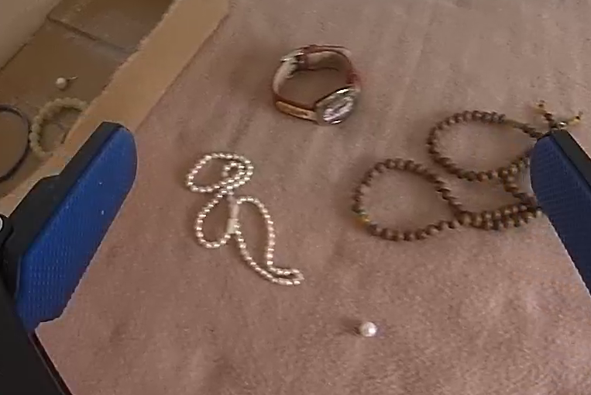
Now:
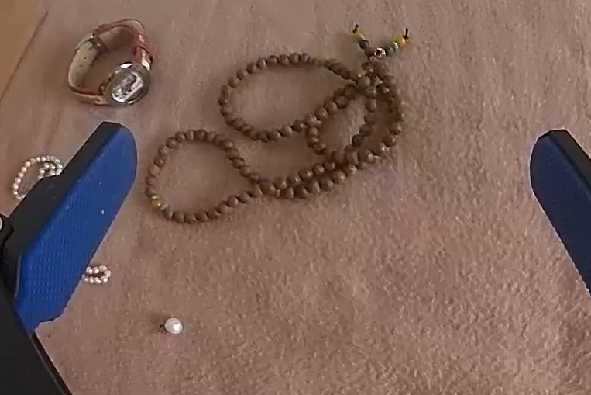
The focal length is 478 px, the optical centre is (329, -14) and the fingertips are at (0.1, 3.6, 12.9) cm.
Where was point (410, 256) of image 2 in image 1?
[572, 284]
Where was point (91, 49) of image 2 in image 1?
[294, 64]
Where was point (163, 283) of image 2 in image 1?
[360, 291]
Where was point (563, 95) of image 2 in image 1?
out of view
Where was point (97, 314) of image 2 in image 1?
[280, 314]
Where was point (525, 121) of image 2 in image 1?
out of view
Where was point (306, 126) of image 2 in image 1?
[508, 173]
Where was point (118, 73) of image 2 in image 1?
[336, 95]
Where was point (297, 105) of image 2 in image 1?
[495, 156]
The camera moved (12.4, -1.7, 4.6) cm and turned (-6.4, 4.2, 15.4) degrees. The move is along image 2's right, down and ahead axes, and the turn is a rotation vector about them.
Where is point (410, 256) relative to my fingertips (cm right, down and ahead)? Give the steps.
In image 1: (572, 284)
Lens distortion: too large to triangulate
Estimated depth ≈ 18.9 cm
Right of the camera ≈ 3.7 cm
Down from the camera ≈ 12.2 cm
From the fingertips = (right, down, depth) - fingertips = (3.7, 12.2, 18.9) - (0.1, 3.6, 12.9) = (3.6, 8.6, 6.0) cm
Between the fingers? no
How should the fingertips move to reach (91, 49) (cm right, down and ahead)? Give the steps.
In image 1: (294, 64)
Lens distortion: too large to triangulate
Estimated depth ≈ 29.5 cm
Right of the camera ≈ -16.2 cm
Down from the camera ≈ 4.2 cm
From the fingertips = (right, down, depth) - fingertips = (-16.2, 4.2, 29.5) - (0.1, 3.6, 12.9) = (-16.3, 0.6, 16.6) cm
Between the fingers? no
